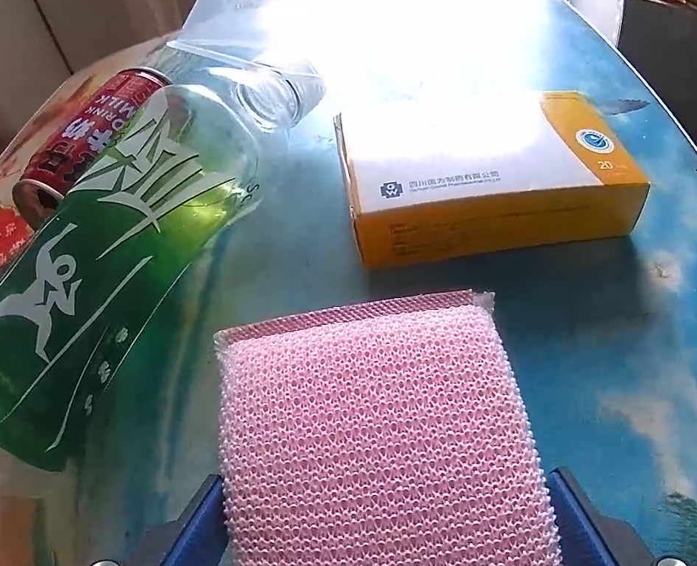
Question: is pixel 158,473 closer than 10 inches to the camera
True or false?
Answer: true

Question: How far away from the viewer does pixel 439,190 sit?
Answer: roughly 6.1 inches

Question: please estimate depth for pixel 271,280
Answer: roughly 7.2 inches

